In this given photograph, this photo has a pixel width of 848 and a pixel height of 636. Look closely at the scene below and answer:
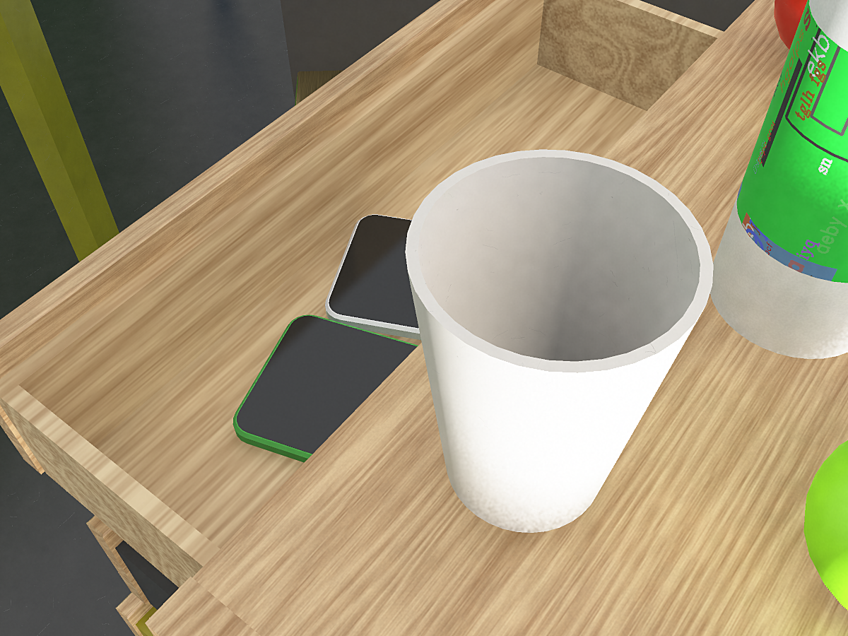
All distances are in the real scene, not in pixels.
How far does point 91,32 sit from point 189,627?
9.884 ft

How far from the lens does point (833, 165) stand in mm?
252

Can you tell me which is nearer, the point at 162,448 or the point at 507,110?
the point at 162,448

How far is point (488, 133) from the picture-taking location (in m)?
0.543

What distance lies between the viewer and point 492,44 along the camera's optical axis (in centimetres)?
52.6

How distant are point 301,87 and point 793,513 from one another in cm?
111.2

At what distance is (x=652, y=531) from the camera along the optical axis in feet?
0.888

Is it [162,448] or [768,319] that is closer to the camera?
[768,319]

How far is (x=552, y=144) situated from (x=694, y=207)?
0.189 meters

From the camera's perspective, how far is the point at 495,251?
250mm

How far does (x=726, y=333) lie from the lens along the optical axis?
1.046ft

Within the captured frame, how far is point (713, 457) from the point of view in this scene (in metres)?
0.287

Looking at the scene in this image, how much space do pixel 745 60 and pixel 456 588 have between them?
297 mm

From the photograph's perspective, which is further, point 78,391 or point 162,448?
point 162,448

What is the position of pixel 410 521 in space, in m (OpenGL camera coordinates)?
(-0.004, -0.063, -0.273)

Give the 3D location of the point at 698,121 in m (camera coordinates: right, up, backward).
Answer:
(0.122, 0.087, -0.395)

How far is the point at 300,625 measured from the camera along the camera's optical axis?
9.96 inches
